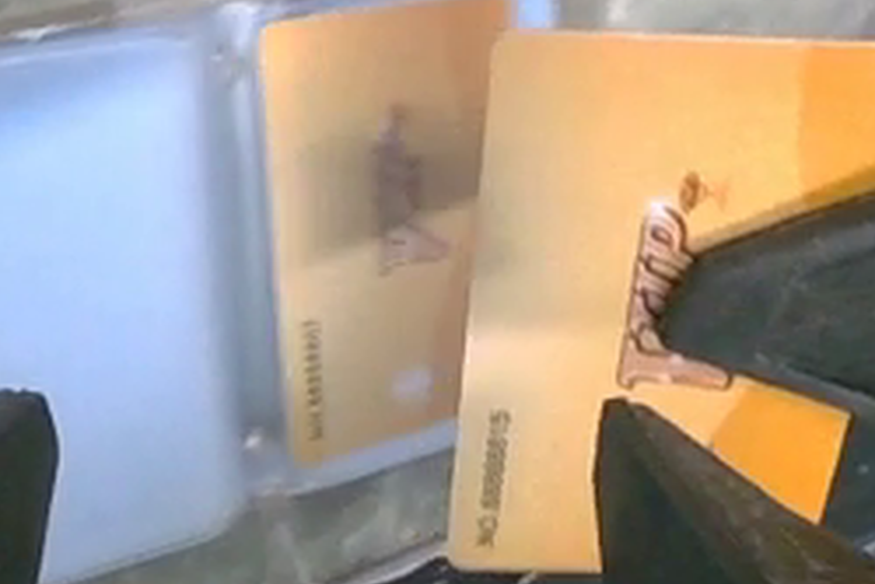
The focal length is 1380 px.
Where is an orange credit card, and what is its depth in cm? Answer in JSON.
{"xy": [372, 92], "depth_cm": 24.9}
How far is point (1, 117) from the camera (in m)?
0.209
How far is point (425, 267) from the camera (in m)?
0.266
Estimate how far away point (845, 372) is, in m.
0.174
